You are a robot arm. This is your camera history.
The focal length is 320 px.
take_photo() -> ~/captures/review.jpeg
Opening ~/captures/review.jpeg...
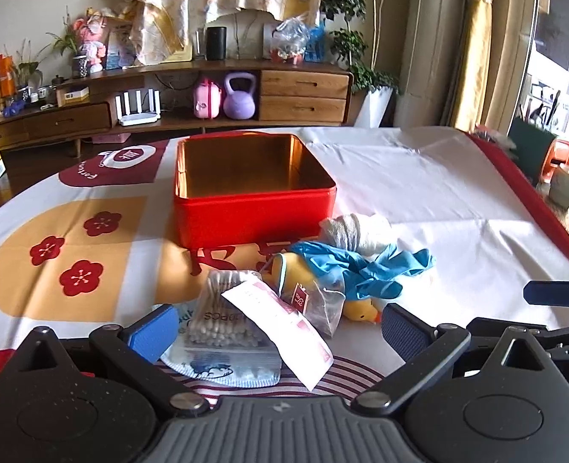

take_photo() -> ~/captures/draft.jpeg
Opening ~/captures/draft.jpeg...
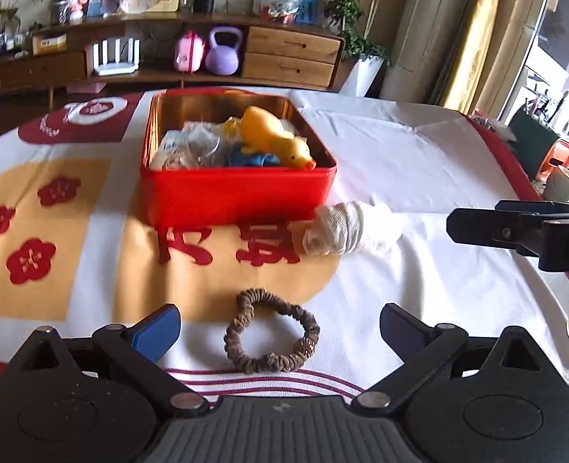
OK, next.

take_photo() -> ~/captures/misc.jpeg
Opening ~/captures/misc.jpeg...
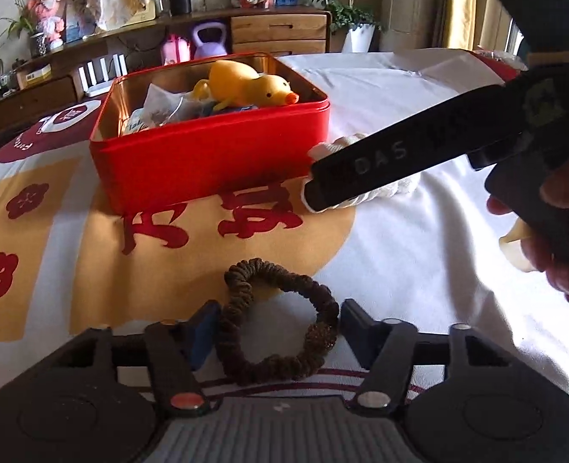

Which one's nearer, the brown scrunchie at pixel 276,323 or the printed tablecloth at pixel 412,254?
brown scrunchie

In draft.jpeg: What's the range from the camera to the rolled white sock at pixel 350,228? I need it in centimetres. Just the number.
26.8

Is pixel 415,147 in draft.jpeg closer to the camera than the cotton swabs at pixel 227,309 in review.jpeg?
No.

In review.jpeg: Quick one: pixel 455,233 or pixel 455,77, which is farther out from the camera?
pixel 455,77

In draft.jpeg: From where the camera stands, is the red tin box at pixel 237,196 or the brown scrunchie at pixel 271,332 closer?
brown scrunchie

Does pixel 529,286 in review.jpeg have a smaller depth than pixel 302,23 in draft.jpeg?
Yes.

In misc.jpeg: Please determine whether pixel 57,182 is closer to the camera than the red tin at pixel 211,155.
No.

